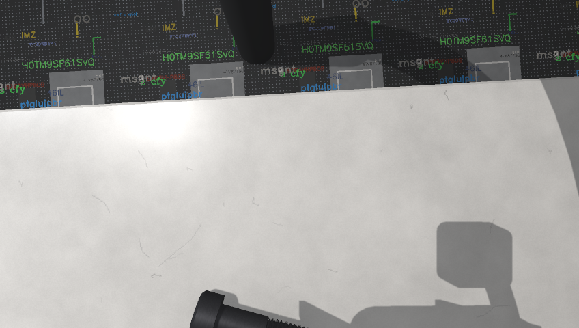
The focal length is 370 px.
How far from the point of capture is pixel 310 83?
0.916 metres

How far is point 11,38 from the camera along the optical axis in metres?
0.908

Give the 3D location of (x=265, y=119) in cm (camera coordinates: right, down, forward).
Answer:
(-1.8, -3.3, 27.5)

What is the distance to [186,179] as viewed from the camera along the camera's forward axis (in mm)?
274

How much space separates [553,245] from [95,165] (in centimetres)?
34.3

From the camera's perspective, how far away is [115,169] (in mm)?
273

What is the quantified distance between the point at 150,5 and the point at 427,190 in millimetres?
878

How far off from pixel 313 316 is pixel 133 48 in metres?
0.849

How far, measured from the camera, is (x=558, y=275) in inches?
10.87

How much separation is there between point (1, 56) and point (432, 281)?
108.4 centimetres

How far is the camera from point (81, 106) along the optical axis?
275 millimetres

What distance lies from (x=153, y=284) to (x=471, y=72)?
906 millimetres

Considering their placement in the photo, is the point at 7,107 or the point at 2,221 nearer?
the point at 2,221

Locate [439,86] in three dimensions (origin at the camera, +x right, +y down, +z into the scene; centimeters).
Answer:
(11.1, -5.8, 27.7)

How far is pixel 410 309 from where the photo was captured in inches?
10.81

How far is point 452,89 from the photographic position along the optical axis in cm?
27.7

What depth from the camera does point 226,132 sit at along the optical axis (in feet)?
0.901

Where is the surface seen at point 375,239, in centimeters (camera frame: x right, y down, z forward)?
(6.3, 5.6, 27.5)

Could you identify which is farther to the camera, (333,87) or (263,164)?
(333,87)

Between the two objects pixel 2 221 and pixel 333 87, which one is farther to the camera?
pixel 333 87

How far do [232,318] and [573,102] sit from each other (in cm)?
29.3
